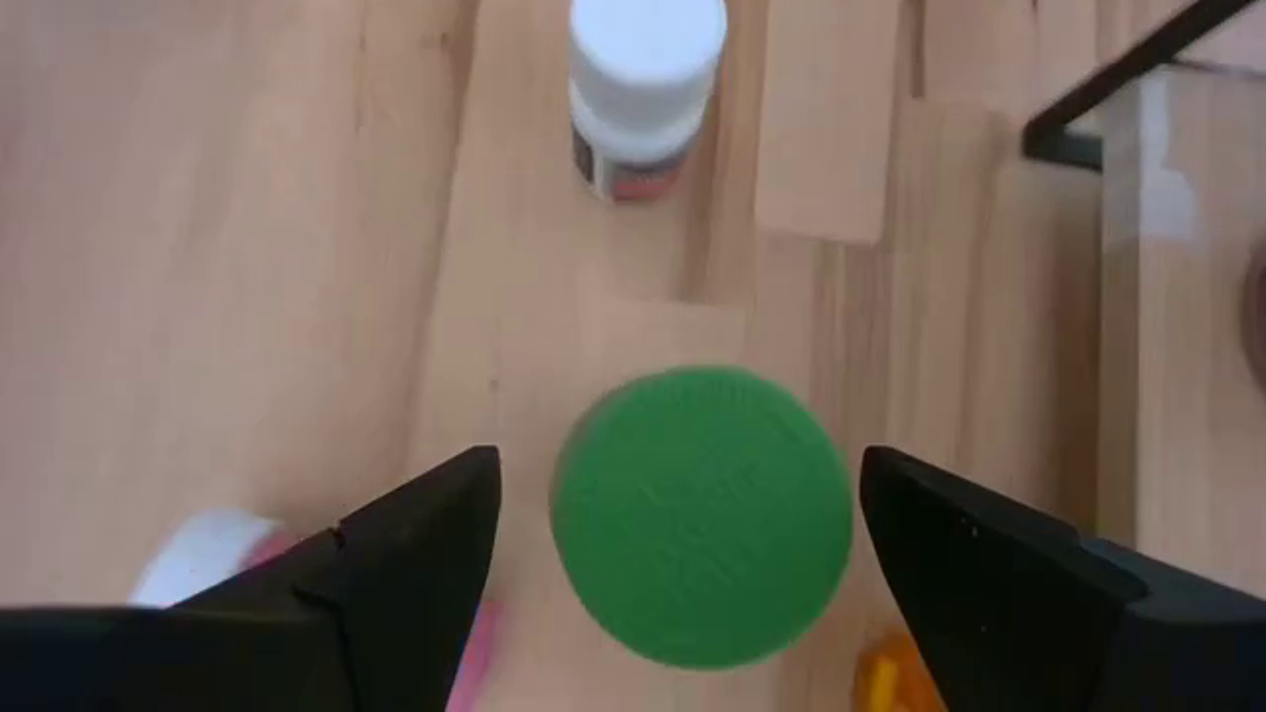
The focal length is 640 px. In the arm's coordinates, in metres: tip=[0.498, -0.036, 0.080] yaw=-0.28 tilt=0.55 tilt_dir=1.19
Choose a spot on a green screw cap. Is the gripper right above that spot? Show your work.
Green screw cap: pixel (701, 513)
Where the gripper would land: (691, 469)
Gap right in the image ≈ -0.002 m
Gap up in the image ≈ -0.006 m
Image right, in the arm's axes = (cos(yaw), sin(yaw)) = (cos(-0.28), sin(-0.28)) = (0.961, -0.276)
Image up, in the arm's axes = (-sin(yaw), cos(yaw)) = (0.276, 0.961)
Move = gap right * image right + gap up * image up = -0.002 * (0.961, -0.276) + (-0.006) * (0.276, 0.961) = (-0.004, -0.005) m
Goal = tip + move = (0.498, -0.036) + (-0.004, -0.005) = (0.494, -0.041) m
Length of the move = sqrt((-0.004)^2 + (-0.005)^2) = 0.006 m
Lined up (within 0.02 m)? 0.006 < 0.02, so yes
